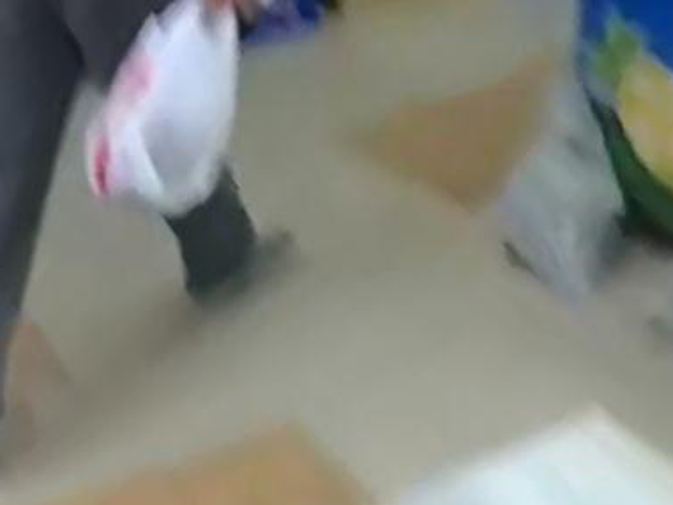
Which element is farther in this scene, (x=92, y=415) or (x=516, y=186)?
(x=516, y=186)

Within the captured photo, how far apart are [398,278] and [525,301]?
244 millimetres

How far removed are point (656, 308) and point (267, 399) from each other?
674 millimetres

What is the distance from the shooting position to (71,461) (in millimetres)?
2067

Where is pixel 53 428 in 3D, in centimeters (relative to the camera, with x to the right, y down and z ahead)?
(-46.6, 29.1, 204.2)

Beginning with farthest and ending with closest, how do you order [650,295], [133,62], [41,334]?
[650,295] → [41,334] → [133,62]

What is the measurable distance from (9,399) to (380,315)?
0.719 metres

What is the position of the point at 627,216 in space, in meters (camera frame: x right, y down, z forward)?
(0.511, -0.064, 2.294)

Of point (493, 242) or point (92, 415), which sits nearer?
point (92, 415)

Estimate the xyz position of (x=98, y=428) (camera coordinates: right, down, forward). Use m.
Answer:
(-0.401, 0.296, 2.089)

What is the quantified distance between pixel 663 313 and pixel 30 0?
1.134 meters

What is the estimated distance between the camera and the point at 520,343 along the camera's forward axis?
225.2 cm

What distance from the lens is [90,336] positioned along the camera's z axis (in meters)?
2.051

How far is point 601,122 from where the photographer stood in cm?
232.7

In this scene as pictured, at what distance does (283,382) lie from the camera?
224.9 centimetres

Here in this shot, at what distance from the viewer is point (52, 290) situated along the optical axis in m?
1.981

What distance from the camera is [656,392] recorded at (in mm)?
2091

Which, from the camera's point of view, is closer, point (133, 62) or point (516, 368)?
point (133, 62)

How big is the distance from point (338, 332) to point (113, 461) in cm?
48.6

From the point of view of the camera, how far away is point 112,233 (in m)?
1.993

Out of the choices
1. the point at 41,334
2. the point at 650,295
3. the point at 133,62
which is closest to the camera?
the point at 133,62

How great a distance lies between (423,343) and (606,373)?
1.061ft

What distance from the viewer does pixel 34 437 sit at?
202.5 centimetres
